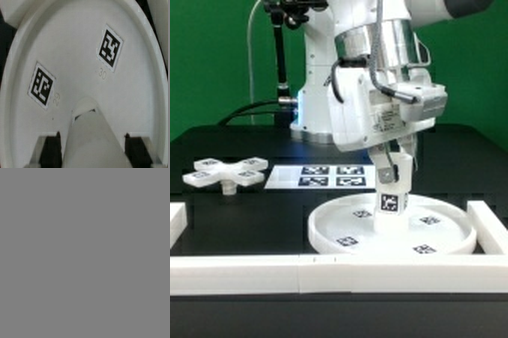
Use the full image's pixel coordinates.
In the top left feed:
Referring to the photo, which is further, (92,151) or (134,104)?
(134,104)

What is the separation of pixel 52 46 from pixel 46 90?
0.107ft

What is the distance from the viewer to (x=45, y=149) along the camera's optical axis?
0.08 m

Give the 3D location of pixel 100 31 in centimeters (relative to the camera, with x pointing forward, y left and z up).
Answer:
(15.4, -1.9, 3.8)

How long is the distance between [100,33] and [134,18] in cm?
4.5

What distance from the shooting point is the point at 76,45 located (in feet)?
0.50

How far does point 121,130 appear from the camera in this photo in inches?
6.32

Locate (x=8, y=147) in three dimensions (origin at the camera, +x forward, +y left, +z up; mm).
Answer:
(146, 94, -45)

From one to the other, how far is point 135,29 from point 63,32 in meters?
0.09

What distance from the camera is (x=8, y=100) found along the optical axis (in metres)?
0.14

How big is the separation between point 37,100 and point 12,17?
60mm

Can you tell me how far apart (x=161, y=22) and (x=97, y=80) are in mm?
84

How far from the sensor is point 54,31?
149 mm

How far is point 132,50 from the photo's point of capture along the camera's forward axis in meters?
0.16

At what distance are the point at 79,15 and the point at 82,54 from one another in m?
0.03

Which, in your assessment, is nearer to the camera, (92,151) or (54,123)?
(92,151)

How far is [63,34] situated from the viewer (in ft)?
0.49

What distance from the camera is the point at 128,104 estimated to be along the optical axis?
16.0cm

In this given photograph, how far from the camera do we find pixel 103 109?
158mm

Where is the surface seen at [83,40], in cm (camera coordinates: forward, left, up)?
(15.3, 0.2, 3.0)
